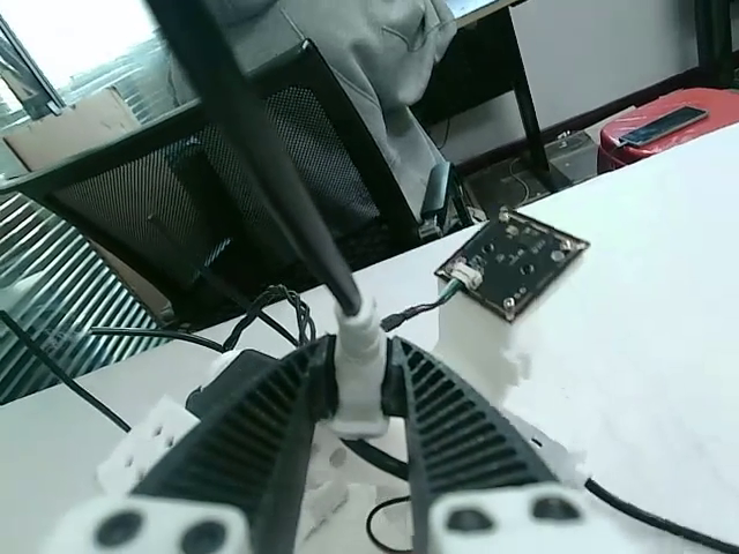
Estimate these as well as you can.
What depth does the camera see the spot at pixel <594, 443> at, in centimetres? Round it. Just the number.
27
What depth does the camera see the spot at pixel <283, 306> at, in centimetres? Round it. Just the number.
52
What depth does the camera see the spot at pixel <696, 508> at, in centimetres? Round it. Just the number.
23
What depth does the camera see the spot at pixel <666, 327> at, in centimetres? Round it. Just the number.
31
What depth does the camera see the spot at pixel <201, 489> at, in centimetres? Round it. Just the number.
8
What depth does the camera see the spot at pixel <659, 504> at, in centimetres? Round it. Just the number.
24
